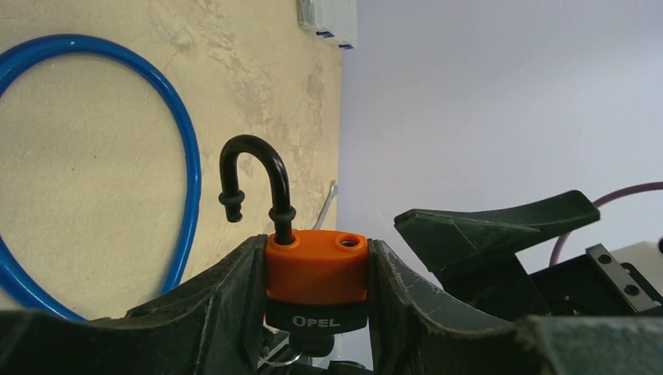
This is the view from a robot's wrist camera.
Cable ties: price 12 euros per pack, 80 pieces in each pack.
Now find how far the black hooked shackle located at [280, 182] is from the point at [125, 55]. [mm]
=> 209 millimeters
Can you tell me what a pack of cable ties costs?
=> A pack of cable ties costs 12 euros.
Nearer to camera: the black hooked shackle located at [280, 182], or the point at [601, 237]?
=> The black hooked shackle located at [280, 182]
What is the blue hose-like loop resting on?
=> The blue loop is lying on a beige surface.
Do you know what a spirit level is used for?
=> A spirit level is used to check whether a surface is perfectly horizontal or vertical.
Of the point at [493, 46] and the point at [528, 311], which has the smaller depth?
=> The point at [528, 311]
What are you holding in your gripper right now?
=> I'm holding an orange and black padlock with its shackle open.
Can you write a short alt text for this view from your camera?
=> A robot gripper holds an open padlock above a beige surface with a curved blue tube on it.
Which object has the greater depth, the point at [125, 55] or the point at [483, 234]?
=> The point at [125, 55]
